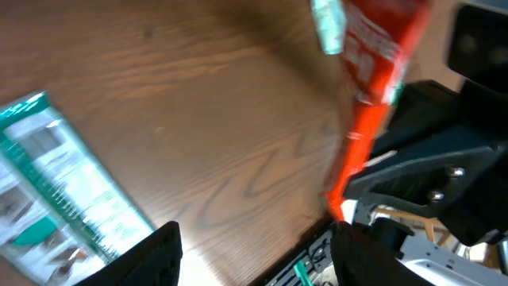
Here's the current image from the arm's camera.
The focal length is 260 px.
* **the pack seen at [55, 191] L/R:** left
